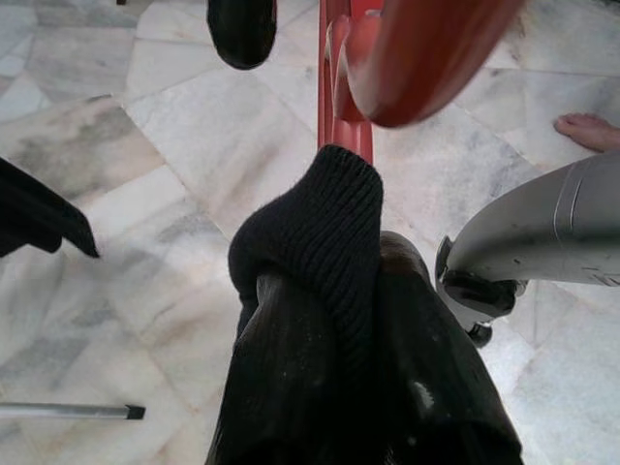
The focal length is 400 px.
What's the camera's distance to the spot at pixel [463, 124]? ~93 cm.
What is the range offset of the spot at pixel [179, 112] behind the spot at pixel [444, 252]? ~49 cm.
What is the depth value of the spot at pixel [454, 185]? ~88 cm.
